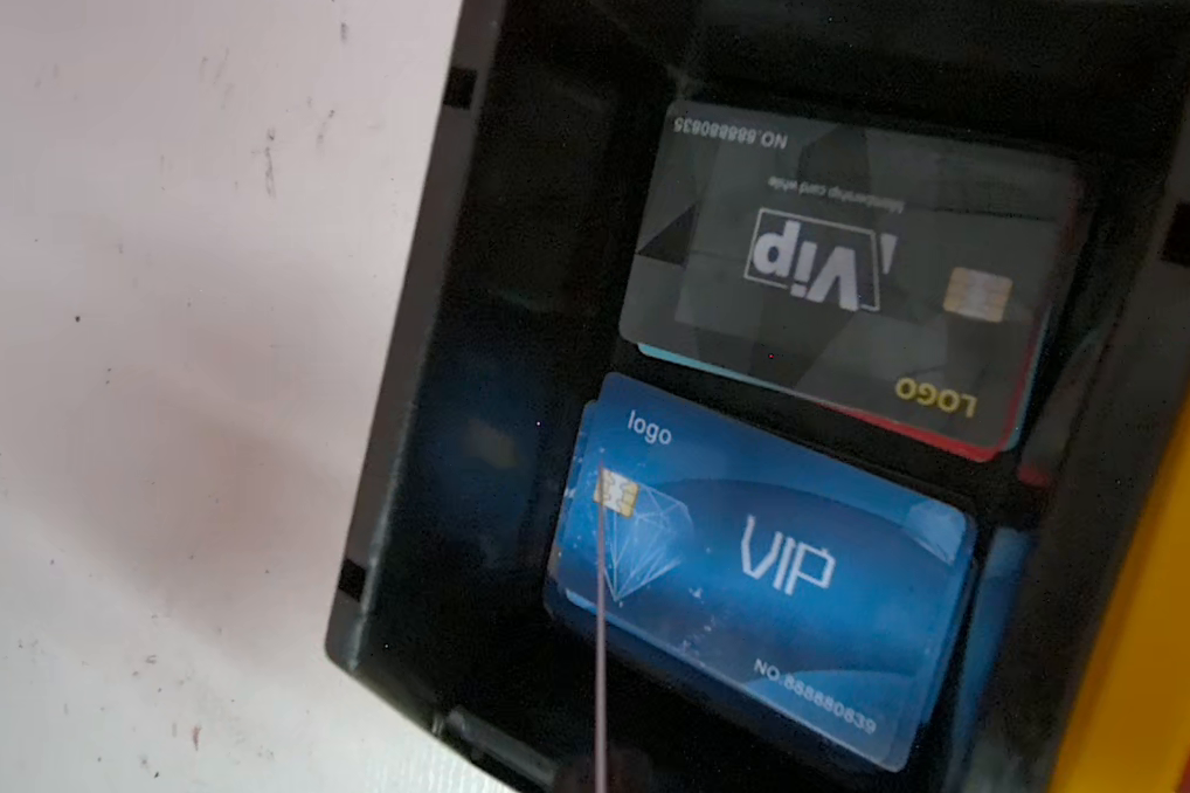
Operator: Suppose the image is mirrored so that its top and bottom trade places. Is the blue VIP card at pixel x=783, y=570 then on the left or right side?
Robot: right
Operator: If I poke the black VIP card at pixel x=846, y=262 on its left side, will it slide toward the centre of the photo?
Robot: no
